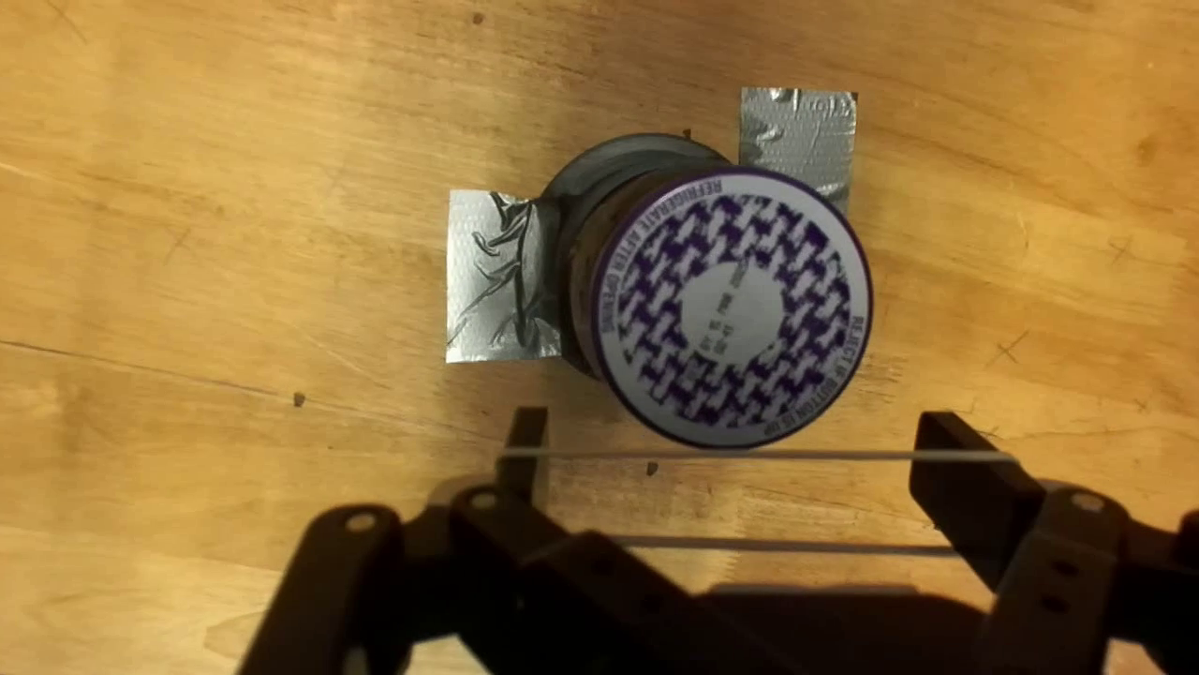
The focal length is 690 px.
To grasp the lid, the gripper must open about 0.06 meters.
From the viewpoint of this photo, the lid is 0.16 meters away.
